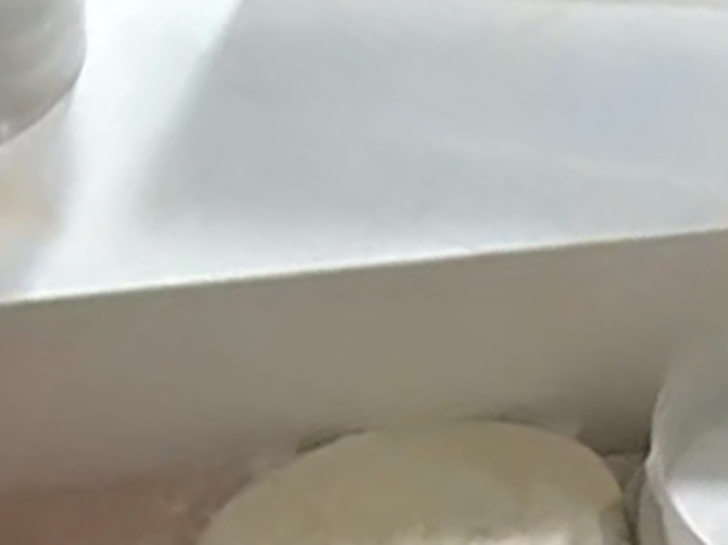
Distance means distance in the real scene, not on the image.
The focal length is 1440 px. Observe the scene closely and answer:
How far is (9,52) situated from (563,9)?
198 millimetres

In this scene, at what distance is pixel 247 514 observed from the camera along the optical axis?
0.68m

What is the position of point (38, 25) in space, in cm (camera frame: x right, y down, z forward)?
(-10.5, -8.0, 48.1)

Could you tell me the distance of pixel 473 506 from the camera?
687 millimetres

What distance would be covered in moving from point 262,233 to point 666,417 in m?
0.23

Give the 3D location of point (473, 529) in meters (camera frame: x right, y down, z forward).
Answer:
(0.053, 0.124, 0.686)

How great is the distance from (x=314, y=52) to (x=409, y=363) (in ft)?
0.60

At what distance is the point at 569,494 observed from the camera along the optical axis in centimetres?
68.5

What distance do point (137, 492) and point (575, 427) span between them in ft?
0.71

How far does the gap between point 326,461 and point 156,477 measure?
0.08 metres

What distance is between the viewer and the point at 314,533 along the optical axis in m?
0.68

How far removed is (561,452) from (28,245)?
0.31 metres

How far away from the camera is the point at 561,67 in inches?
20.20

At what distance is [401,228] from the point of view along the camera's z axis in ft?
1.56

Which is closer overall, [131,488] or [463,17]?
[463,17]

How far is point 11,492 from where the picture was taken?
68.4 cm

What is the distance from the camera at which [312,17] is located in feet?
1.75

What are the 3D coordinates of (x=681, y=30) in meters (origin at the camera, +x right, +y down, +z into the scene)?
(0.117, -0.089, 0.523)

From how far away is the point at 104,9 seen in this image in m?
0.53

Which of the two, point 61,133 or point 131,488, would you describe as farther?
point 131,488
